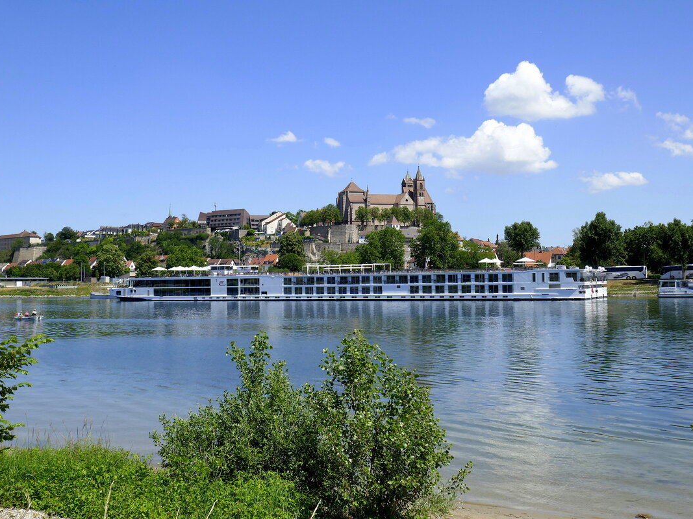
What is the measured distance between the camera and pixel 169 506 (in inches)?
367

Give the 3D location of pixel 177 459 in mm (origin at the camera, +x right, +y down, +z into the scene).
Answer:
(-3130, 3715, 11080)

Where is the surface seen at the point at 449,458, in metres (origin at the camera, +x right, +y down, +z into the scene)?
(1.90, 3.70, 11.12)

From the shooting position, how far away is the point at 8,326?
53.5 meters

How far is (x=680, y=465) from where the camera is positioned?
14.4 metres

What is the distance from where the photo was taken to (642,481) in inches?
528

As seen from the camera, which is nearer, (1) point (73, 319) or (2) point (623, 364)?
(2) point (623, 364)

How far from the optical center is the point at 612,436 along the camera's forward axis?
16.9 m

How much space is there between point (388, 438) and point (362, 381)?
44.5 inches

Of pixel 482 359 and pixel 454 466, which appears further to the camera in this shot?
pixel 482 359

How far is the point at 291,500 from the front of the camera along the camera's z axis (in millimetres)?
9944

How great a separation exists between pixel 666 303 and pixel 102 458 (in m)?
73.3

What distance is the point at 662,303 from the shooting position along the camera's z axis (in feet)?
237

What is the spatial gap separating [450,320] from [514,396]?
31933 millimetres

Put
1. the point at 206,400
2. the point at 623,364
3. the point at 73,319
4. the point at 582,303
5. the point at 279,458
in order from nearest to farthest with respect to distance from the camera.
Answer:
1. the point at 279,458
2. the point at 206,400
3. the point at 623,364
4. the point at 73,319
5. the point at 582,303

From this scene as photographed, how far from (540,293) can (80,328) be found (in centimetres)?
5510

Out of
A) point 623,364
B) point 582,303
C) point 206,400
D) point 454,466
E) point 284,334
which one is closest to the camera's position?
point 454,466

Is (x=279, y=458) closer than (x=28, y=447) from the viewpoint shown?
Yes

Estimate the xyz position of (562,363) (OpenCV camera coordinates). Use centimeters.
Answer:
(1075, 521, 3001)

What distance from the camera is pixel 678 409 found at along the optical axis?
19742 millimetres

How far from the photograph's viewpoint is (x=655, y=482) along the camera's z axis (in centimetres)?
1333

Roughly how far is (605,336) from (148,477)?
35807mm

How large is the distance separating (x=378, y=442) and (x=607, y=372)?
20.0 metres
